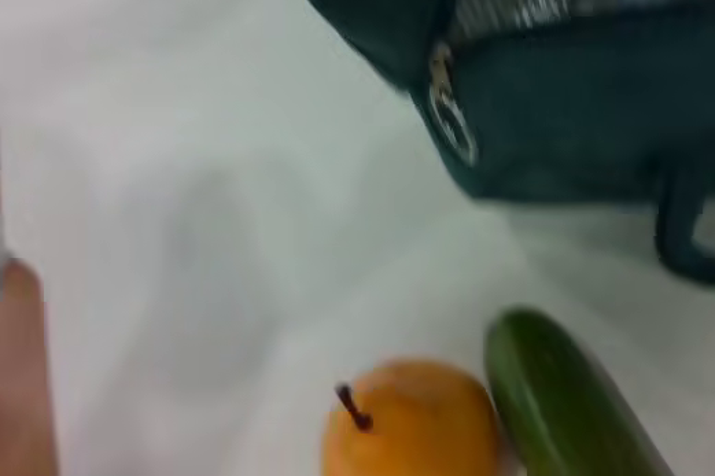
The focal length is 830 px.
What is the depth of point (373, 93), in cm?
52.7
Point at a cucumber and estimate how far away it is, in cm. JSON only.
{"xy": [577, 425], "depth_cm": 32.5}
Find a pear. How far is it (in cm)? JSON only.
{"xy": [409, 447], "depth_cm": 30.7}
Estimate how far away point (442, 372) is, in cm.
35.0
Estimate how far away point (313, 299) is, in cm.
43.3
